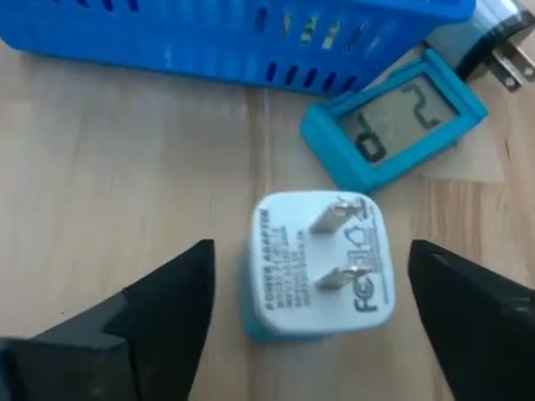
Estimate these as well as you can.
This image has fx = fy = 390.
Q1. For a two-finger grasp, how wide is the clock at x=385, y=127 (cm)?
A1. 3.2 centimeters.

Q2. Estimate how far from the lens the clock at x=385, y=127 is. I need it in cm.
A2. 14.0 centimeters.

